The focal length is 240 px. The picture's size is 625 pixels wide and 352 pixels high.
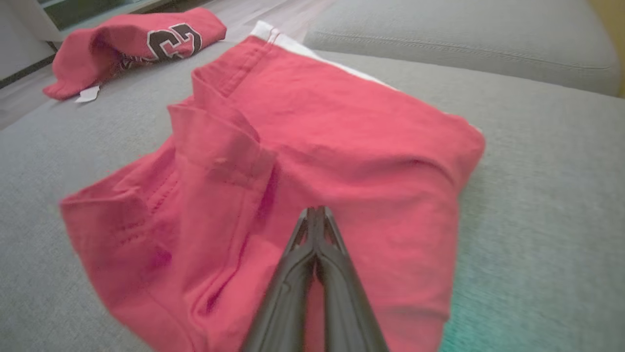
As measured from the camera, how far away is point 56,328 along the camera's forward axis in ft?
0.420

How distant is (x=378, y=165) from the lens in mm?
96

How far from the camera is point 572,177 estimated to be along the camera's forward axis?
140 millimetres

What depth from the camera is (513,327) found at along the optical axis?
0.099 metres

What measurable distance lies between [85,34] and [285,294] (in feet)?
1.281

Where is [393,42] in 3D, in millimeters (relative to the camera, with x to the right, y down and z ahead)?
(141, -269, 417)

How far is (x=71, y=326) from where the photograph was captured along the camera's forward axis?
0.416 ft

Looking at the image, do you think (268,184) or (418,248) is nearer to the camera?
(418,248)

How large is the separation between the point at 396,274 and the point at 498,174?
11.4 cm

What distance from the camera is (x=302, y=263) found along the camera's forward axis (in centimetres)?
7.5

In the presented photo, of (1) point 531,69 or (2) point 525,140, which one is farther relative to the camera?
(1) point 531,69

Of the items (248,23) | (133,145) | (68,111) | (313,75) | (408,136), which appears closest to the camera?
(408,136)

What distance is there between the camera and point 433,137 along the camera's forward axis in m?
0.104

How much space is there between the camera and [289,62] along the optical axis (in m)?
0.139

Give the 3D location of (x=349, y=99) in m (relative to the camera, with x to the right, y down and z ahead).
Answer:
(0.018, -0.048, 0.119)

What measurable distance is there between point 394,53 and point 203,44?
0.319 meters

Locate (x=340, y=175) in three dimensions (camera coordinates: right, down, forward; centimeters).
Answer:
(1.1, -0.8, 10.1)

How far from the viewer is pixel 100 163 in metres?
0.202

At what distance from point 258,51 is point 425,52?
1.224 feet

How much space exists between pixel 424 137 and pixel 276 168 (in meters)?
0.066

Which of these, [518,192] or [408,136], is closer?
[408,136]

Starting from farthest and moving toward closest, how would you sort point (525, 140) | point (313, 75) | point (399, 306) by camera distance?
point (525, 140)
point (313, 75)
point (399, 306)

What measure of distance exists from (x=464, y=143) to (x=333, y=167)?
0.209 ft
